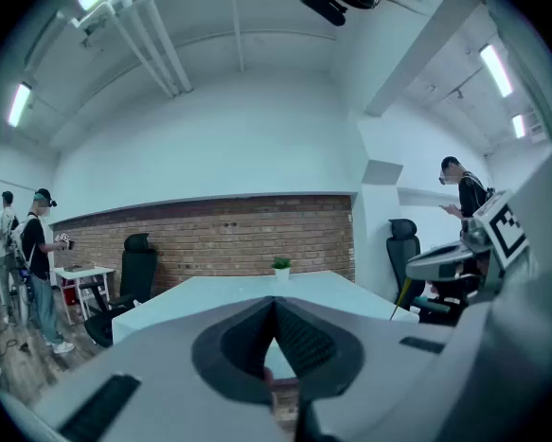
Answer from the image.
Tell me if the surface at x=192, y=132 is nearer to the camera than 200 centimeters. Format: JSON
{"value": true}
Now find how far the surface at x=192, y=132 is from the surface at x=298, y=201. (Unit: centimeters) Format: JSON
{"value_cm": 120.4}
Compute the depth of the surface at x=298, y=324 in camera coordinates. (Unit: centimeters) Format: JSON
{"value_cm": 6.6}
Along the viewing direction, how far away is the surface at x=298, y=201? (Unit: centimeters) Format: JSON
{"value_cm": 123.7}
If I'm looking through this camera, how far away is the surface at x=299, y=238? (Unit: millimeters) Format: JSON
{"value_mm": 1195}
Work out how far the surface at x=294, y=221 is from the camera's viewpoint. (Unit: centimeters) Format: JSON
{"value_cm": 121.2}
